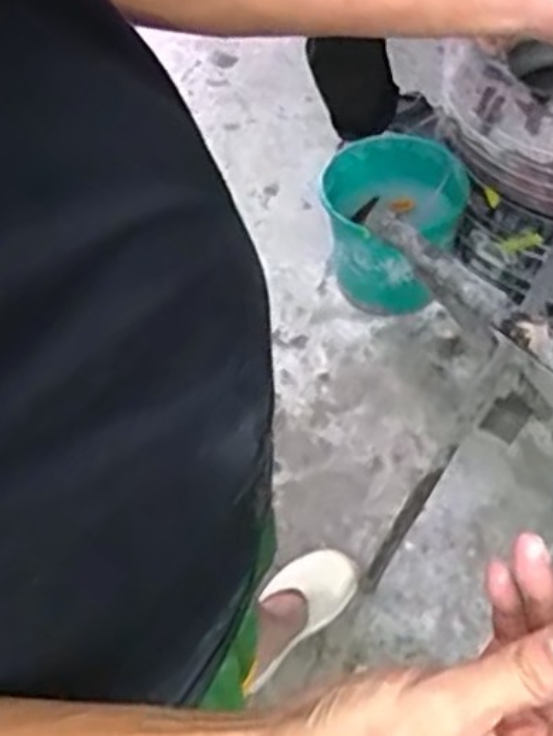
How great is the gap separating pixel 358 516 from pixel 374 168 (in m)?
0.711

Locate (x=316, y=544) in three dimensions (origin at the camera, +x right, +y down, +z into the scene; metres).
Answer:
(0.067, 0.297, 1.513)

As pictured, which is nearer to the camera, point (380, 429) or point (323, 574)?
point (323, 574)

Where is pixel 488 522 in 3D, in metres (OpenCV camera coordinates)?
(0.356, 0.254, 1.494)

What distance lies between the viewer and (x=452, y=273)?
0.792 m

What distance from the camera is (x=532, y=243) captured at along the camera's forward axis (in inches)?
63.78

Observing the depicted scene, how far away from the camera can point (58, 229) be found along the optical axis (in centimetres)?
27.3

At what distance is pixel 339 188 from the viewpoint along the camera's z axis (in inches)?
69.13

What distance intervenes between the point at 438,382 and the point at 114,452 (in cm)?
142.2

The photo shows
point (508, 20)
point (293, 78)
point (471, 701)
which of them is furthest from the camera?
point (293, 78)

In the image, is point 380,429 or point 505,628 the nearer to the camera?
point 505,628

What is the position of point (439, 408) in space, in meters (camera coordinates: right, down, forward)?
(0.310, 0.073, 1.662)

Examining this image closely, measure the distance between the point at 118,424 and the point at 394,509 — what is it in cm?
128.1

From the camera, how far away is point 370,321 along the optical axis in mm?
1813

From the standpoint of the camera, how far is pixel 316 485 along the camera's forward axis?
1.597 meters

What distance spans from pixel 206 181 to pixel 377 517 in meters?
1.251

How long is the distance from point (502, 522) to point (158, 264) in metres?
1.294

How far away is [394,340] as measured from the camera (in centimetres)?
177.7

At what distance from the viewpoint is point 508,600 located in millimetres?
359

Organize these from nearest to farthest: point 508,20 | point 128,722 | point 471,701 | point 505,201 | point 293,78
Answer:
point 471,701 → point 128,722 → point 508,20 → point 505,201 → point 293,78

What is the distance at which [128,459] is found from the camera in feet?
1.093

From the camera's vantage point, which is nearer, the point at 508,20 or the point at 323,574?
the point at 508,20

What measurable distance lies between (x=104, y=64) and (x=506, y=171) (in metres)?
1.358
